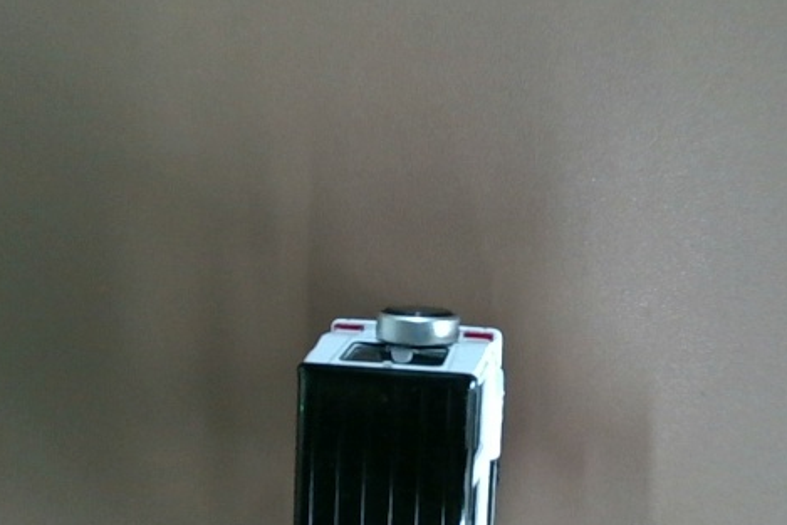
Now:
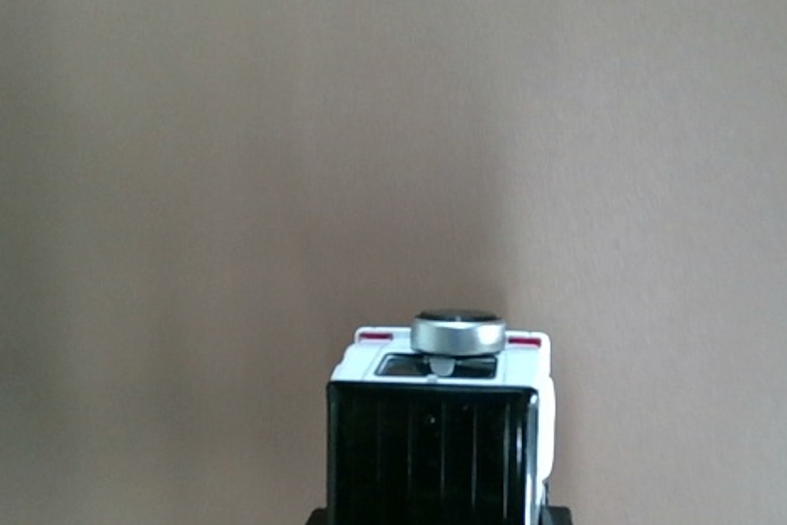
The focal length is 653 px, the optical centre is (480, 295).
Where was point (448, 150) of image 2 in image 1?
[475, 209]
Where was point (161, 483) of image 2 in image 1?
out of view
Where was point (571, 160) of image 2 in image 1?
[599, 223]
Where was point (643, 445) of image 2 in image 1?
[663, 513]
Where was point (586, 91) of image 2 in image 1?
[616, 154]
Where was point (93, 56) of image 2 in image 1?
[131, 107]
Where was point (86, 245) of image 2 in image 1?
[119, 291]
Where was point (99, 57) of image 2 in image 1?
[137, 109]
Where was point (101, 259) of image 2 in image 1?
[133, 305]
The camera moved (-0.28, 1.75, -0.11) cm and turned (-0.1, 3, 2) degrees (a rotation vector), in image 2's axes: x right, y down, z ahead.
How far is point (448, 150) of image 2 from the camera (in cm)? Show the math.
Match in image 1: (475, 209)
Lens distortion: small
With the camera's turn undone = (475, 209) rotated by (0.1, -3, -2) degrees = (438, 209)
Parallax in y = 209 - 150 = 59 px
Pixels from centre = 209 - 295 = -86 px
Depth = (focal length · move down - pixels from centre · move ahead) / parallax = (653 · 1.75 - (-86) · (-0.11)) / 59 = (1142.75 - 9.46) / 59 = 1133.29 / 59 = 19.2 cm
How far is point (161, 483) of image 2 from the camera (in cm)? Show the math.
Match in image 1: out of view, so can't triangulate
Depth ≈ 20.2 cm
